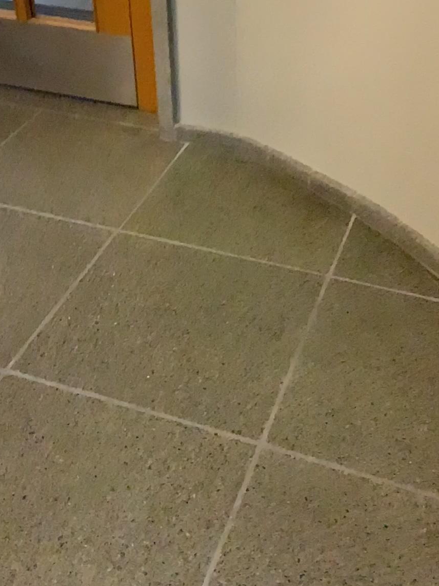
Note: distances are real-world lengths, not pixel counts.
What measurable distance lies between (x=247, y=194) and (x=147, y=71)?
72 centimetres

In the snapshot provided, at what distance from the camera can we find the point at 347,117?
8.50 feet

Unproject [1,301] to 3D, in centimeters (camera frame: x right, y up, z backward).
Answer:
(-66, -3, -246)

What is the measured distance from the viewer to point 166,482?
1963 millimetres

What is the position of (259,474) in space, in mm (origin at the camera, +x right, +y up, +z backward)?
(92, -425, -1974)

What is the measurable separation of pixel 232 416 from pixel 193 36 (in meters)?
1.46

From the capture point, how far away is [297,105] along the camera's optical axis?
2.75 m

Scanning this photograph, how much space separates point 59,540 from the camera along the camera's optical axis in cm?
185

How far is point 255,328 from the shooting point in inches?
92.7

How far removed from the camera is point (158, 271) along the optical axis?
8.42 ft

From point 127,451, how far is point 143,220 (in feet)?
3.21

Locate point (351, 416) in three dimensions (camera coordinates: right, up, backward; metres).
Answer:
(0.33, -0.31, -2.10)

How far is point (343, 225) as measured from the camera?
108 inches

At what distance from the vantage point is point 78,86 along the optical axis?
132 inches

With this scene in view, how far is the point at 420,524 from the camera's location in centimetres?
186
